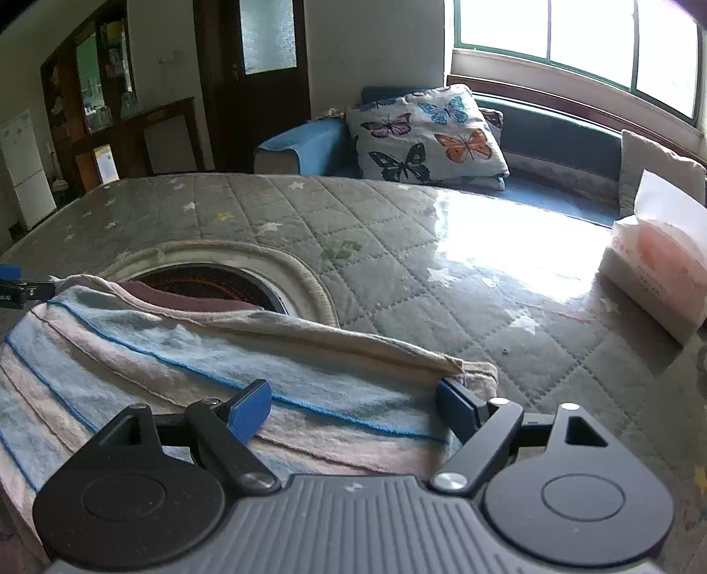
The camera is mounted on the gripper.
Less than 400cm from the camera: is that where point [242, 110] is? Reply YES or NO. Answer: YES.
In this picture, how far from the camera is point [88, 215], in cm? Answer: 43.6
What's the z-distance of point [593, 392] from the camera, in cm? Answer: 16.1
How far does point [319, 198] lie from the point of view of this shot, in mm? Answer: 373
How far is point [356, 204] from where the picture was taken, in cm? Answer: 35.6
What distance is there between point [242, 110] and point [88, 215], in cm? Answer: 204.8
